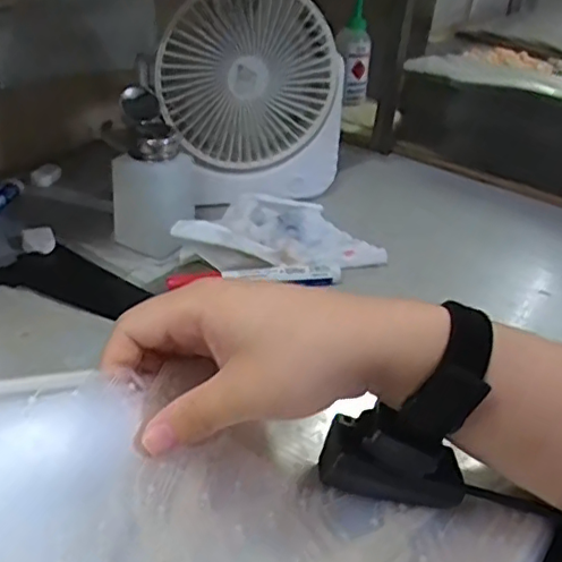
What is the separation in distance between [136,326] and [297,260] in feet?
0.883

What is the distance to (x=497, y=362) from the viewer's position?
304 mm

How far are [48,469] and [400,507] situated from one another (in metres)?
0.177

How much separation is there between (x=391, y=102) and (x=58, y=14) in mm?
373

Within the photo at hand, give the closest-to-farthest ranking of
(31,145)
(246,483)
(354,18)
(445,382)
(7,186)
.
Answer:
(445,382)
(246,483)
(7,186)
(31,145)
(354,18)

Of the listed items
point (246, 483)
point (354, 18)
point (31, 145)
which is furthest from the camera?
point (354, 18)

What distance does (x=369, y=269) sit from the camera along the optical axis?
0.573 metres

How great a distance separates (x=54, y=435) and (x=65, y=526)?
3.7cm

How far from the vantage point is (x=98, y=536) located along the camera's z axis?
26.9cm

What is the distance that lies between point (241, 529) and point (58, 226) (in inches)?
15.23

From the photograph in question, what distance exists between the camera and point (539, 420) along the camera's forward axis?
0.303 metres

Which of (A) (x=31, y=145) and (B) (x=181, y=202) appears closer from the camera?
(B) (x=181, y=202)

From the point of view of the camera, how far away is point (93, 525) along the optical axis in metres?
0.270

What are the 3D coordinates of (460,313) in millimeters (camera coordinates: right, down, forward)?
(85, 15, 314)

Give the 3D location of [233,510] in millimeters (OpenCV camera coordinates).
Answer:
(-22, 109, 313)

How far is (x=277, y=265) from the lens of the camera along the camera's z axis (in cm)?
53.5

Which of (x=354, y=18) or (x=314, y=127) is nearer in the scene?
(x=314, y=127)

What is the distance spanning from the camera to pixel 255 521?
0.313 metres

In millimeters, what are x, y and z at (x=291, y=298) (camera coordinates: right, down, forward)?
(5, 8, 298)

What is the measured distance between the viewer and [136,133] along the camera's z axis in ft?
1.720

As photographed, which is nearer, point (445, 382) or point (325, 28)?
point (445, 382)

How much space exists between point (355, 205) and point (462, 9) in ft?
3.010

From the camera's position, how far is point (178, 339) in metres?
0.310
